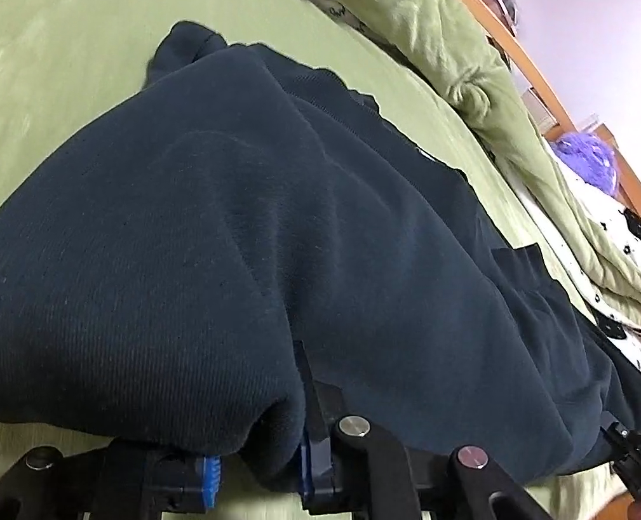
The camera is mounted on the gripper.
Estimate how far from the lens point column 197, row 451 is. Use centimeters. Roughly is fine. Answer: 7
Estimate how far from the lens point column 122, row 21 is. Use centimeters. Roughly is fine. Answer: 22
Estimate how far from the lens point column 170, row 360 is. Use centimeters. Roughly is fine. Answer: 7
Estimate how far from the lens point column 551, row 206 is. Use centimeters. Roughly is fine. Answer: 76
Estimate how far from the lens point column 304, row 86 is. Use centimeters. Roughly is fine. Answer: 28
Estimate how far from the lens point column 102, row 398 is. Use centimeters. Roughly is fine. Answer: 7
